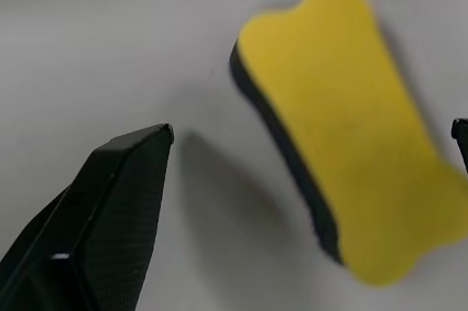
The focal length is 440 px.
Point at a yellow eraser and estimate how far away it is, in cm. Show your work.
Position in the image: (313, 66)
Edges: (283, 11), (419, 258)
Size in pixels = sqrt((419 - 283)^2 + (258 - 11)^2) = 282 px
Real size: about 6.6 cm
Distance from the camera = focal length * real size / size in pixels = 440 * 6.6 / 282 = 10.3 cm
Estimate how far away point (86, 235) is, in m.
0.062
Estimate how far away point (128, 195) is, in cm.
7.5
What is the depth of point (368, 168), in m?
0.102
